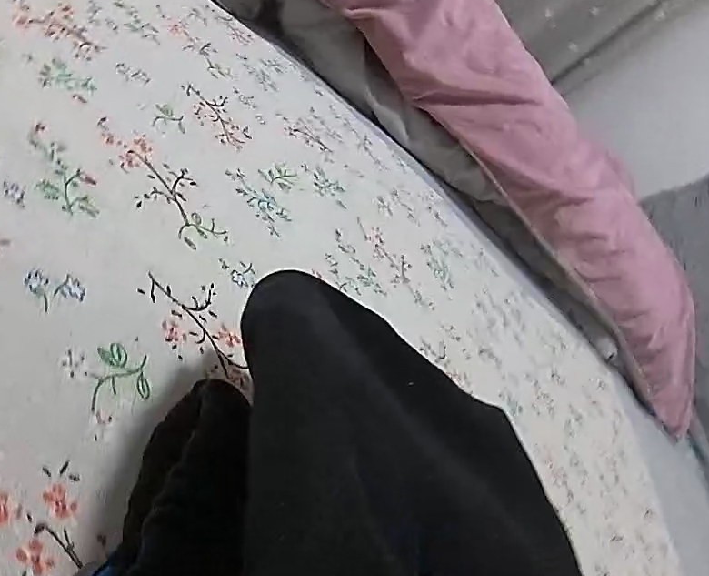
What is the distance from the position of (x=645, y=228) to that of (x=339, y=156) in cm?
63.0

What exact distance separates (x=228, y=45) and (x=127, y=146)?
23.6 cm

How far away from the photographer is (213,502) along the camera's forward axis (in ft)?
0.482

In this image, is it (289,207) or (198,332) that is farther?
(289,207)

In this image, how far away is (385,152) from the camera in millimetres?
617

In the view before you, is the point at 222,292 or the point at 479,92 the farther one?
the point at 479,92

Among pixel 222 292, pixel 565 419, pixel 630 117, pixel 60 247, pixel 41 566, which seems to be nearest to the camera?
pixel 41 566

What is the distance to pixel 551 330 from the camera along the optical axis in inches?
28.19

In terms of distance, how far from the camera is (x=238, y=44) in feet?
1.618

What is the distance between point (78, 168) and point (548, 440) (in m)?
0.363

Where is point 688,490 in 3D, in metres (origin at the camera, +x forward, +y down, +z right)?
(0.890, 0.274, 0.510)

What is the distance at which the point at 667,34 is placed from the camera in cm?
217.2

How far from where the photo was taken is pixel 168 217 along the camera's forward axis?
10.00 inches

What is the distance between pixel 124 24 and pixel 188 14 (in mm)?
111

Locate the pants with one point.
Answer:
(339,497)

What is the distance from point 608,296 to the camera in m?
0.855

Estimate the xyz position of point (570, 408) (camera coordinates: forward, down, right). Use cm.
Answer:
(57.1, 9.9, 19.3)

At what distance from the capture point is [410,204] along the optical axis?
55.4 cm
